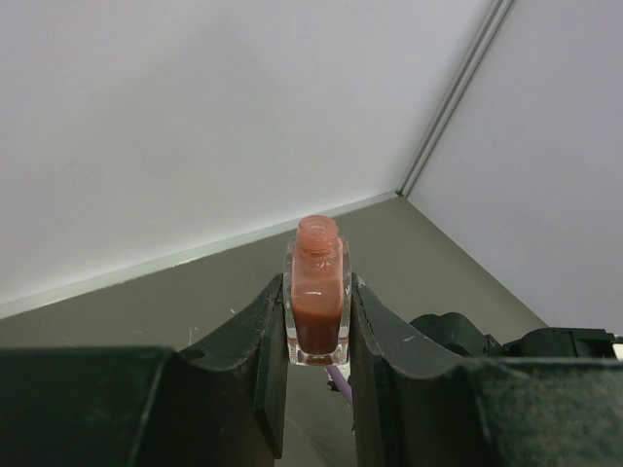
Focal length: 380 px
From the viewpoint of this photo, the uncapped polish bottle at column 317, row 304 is 4 inches away.
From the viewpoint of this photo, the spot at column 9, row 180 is 16 inches away.
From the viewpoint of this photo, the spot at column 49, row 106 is 16 inches away.
